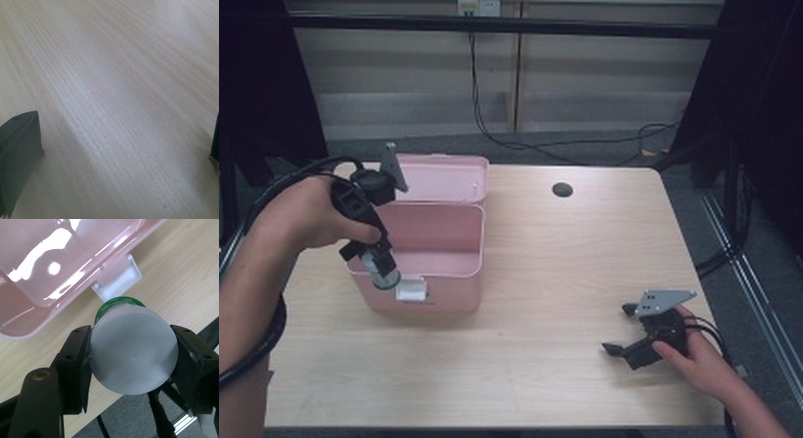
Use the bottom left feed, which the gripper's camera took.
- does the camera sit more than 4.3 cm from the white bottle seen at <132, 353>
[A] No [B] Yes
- B
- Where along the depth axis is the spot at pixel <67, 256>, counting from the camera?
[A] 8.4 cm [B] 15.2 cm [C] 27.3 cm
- C
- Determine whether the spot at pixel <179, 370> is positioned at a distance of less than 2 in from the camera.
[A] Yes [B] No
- B
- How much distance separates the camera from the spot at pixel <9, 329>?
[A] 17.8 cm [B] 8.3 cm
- A
